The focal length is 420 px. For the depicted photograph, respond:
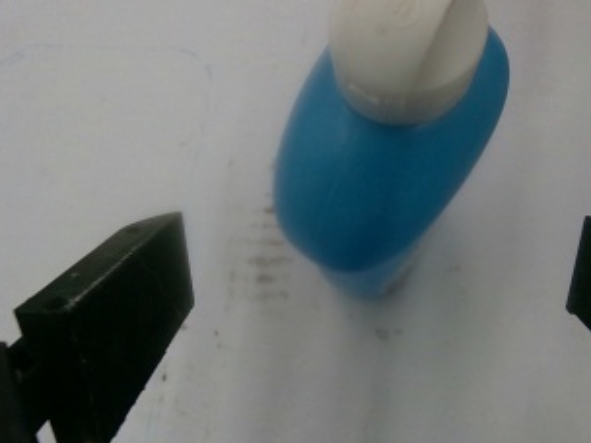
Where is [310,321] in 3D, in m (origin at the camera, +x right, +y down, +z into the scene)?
(0.010, 0.062, 0.261)

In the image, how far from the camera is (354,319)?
25.6 cm

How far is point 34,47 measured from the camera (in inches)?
13.70

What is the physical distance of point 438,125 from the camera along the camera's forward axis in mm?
96

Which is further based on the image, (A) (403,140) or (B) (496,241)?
(B) (496,241)

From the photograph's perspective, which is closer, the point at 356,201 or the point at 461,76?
the point at 461,76

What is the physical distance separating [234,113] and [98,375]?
25.2 cm

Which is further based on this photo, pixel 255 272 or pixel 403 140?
pixel 255 272

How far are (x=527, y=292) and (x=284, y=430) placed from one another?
0.545ft

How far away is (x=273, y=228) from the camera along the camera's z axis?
0.279 m

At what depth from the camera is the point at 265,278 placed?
0.273 metres

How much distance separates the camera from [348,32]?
8.3 cm

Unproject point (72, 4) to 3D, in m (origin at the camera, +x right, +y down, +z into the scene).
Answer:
(-0.176, -0.173, 0.350)

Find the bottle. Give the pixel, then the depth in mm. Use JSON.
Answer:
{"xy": [382, 179], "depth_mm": 101}

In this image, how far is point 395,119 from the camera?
0.093 meters

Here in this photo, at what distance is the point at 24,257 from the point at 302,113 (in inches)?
10.99

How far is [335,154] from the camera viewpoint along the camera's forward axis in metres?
0.103

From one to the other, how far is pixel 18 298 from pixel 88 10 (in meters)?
0.224
